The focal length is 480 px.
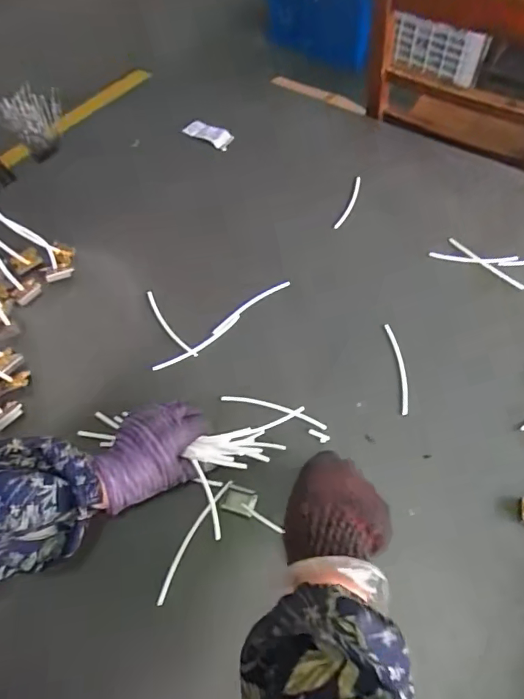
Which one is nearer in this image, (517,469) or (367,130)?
(517,469)

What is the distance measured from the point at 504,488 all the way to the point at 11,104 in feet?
3.372

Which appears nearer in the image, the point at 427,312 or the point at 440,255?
the point at 427,312

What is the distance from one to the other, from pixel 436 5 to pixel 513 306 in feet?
1.610

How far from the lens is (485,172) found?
0.782 metres

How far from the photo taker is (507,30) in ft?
2.342

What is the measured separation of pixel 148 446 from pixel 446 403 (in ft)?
1.129

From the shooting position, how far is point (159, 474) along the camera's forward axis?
492 millimetres

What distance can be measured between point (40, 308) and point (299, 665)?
55.0cm

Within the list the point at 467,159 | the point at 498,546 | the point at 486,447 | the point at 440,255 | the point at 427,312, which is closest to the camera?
the point at 498,546

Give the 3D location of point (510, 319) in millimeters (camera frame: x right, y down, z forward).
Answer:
(329, -40, 607)

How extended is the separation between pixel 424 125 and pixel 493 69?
1646 millimetres

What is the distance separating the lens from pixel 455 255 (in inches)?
26.94

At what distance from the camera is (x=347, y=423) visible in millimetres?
559

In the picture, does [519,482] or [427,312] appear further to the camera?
[427,312]

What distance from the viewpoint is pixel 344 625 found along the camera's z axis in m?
0.304

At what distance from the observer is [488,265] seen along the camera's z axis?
0.672m

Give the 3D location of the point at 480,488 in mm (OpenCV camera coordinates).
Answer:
(237, 149, 503)

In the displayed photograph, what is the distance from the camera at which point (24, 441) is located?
461 millimetres

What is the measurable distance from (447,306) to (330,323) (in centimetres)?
15.6

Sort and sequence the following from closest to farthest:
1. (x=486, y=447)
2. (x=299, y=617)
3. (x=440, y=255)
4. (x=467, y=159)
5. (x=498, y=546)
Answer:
(x=299, y=617) → (x=498, y=546) → (x=486, y=447) → (x=440, y=255) → (x=467, y=159)

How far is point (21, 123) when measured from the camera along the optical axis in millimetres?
923

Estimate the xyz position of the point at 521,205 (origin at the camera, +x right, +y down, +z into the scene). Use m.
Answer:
(0.416, -0.231, 0.729)
